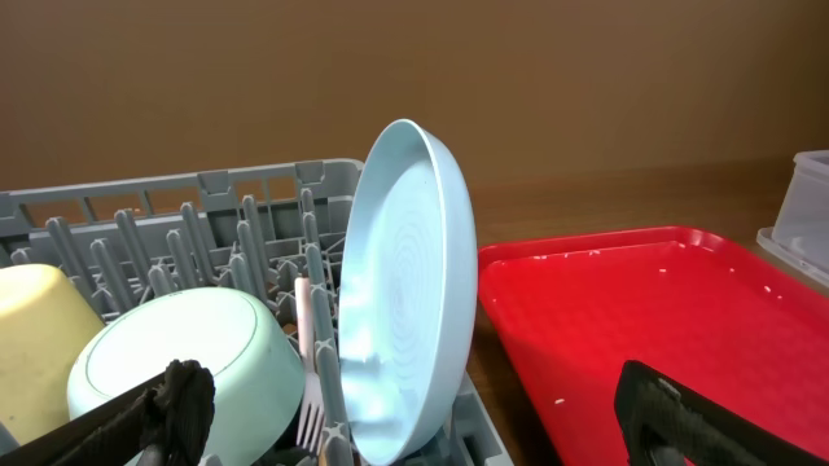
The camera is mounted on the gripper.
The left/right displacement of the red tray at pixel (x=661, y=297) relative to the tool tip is twenty-three centimetres to the right.
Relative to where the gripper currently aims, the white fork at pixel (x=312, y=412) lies six centimetres to the left and twelve centimetres down.
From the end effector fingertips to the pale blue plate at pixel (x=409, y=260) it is seventeen centimetres.
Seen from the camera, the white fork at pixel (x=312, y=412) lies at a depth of twenty-four centimetres.
